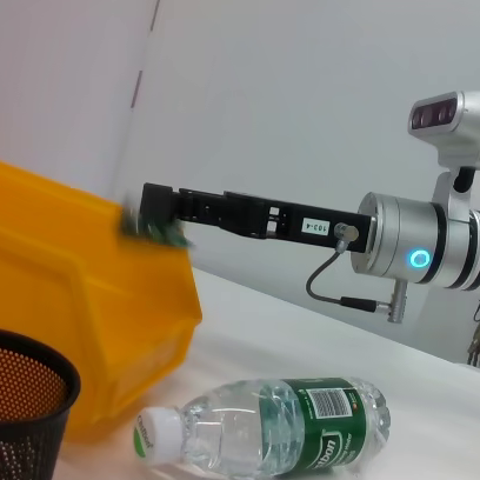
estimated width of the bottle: 6.2 cm
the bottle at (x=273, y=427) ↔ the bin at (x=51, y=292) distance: 15.5 cm
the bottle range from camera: 44.0 cm
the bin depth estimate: 40.9 cm
